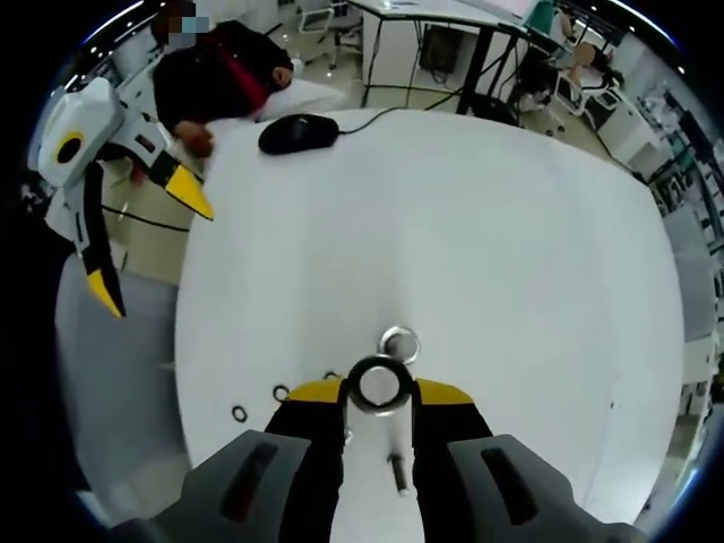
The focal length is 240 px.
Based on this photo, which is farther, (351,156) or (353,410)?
(351,156)

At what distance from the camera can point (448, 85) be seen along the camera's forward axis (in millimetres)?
1294

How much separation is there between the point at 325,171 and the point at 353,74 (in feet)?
6.408

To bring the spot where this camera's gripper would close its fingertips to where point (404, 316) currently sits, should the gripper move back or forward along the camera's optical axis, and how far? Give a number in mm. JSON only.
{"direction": "forward", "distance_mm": 93}

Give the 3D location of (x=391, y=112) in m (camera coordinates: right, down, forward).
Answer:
(0.032, -0.245, 0.297)

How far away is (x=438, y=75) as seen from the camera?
126.6cm

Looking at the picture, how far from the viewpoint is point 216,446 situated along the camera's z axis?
17.4cm

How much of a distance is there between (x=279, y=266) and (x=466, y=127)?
12.88 inches

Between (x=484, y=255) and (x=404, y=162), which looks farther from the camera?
(x=404, y=162)

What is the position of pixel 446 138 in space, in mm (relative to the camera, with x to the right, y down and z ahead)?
(105, -192, 283)

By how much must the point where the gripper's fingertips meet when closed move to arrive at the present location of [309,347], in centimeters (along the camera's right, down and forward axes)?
(-6.0, 0.4, 8.4)

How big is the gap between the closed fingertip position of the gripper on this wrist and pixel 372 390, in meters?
0.084

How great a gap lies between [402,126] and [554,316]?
0.317 meters

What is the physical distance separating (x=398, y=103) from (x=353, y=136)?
54.92 inches

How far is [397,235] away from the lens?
0.789 feet

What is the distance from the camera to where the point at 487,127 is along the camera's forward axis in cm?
29.5

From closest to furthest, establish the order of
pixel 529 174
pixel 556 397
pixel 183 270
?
pixel 556 397 < pixel 183 270 < pixel 529 174

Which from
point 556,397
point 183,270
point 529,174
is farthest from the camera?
point 529,174

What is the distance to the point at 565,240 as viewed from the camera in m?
0.243

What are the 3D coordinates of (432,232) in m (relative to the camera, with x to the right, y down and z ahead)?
(0.065, -0.046, 0.242)

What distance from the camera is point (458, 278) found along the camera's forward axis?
8.98 inches

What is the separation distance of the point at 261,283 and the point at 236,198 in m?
0.122

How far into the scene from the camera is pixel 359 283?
0.226 metres

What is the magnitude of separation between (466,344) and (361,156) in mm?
244

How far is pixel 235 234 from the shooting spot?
0.792 ft

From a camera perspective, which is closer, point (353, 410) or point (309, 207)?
point (353, 410)

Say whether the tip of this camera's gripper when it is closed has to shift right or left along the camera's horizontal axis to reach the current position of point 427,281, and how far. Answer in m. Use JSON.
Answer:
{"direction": "right", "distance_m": 0.051}
